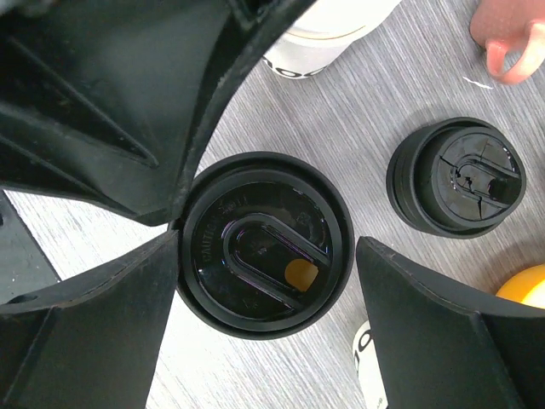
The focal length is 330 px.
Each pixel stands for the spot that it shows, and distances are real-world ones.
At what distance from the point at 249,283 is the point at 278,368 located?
174 millimetres

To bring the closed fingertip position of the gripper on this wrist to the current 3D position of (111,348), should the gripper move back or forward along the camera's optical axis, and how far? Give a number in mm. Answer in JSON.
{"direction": "back", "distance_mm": 62}

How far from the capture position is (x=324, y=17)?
0.449 ft

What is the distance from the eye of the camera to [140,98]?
0.066m

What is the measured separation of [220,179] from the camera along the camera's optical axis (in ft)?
0.479

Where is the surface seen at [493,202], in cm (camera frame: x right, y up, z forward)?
(15.3, 0.1, 23.1)

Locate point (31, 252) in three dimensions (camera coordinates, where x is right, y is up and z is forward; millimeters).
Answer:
(-197, -39, 268)

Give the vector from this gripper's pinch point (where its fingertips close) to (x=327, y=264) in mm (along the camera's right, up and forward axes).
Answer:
(27, -9, 0)

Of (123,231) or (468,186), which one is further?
(123,231)

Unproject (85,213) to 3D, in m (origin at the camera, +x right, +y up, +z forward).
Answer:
(-0.152, -0.008, 0.267)

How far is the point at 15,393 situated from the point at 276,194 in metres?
0.109

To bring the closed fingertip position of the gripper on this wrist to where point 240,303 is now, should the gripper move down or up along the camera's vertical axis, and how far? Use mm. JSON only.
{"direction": "down", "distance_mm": 26}

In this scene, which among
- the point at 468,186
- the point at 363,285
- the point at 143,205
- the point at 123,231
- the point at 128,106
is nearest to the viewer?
the point at 128,106

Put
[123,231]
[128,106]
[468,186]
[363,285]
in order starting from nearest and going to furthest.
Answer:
[128,106] < [363,285] < [468,186] < [123,231]

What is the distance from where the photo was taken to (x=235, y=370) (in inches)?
11.15

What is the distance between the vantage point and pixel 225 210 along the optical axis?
0.483ft

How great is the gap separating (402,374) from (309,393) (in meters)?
0.221

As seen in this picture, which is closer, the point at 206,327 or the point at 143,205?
the point at 143,205

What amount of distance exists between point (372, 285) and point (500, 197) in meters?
0.168

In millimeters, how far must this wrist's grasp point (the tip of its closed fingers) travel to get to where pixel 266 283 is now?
17

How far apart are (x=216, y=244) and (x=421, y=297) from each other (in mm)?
88

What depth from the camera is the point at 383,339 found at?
0.377 feet

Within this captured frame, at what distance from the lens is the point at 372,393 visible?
0.703 feet

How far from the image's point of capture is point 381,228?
10.84 inches

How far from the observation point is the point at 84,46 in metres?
0.056

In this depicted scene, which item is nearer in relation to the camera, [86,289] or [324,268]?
[86,289]
